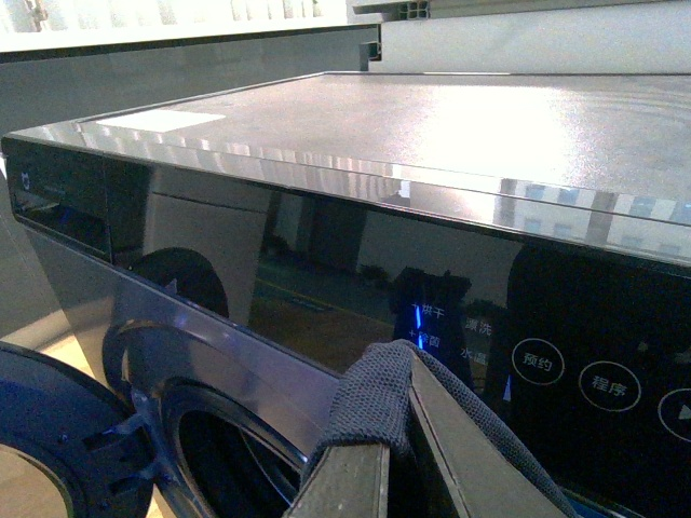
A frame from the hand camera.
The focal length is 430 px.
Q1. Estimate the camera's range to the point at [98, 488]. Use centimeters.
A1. Roughly 50.6 centimeters from the viewpoint.

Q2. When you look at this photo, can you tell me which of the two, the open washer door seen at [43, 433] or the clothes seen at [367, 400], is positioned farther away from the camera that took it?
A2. The open washer door lies farther out.

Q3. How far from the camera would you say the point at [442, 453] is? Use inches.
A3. 2.6 inches or so.

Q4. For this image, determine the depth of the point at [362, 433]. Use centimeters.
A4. Roughly 7.0 centimeters.

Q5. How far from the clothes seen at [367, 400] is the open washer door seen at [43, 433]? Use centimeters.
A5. Approximately 52.7 centimeters.

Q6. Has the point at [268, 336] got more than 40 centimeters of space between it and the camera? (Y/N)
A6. N

